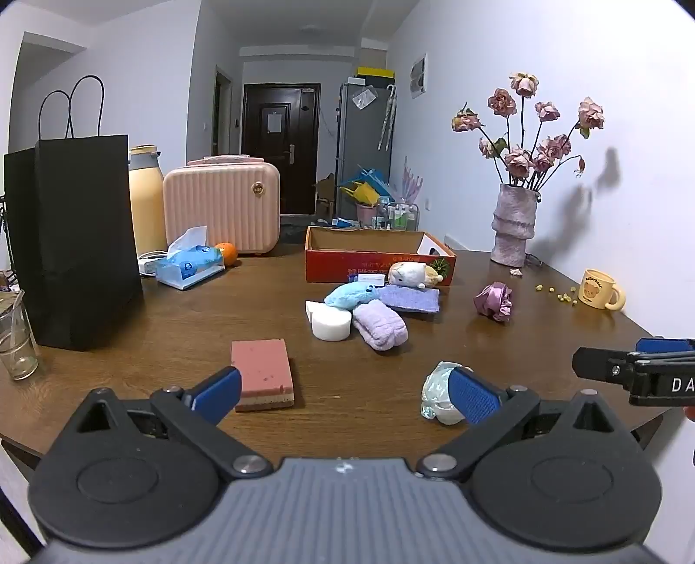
[request] From where this photo was taken, how far away is pixel 190,104? Use millimetres. Tell me briefly.
[reply] Depth: 2388mm.
[request] Nearer to camera: pixel 584,179, or pixel 488,72? Tell me briefly.
[reply] Closer: pixel 584,179
[request] Please determine how far apart pixel 317,409 and pixel 343,401 are. Use millimetres. Tell me briefly.
[reply] Straight line: 35mm.
[request] Depth to pixel 423,451, please. Use millimetres. Answer in a sentence.
[reply] The camera is 297mm from pixel 423,451.
